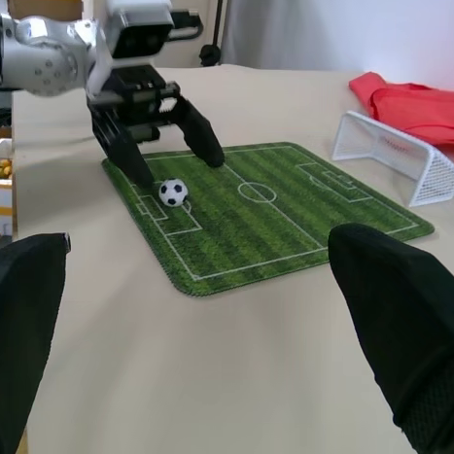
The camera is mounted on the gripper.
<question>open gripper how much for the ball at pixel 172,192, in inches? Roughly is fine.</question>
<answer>1 in</answer>
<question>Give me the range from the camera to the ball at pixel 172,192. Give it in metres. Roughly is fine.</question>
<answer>0.31 m</answer>
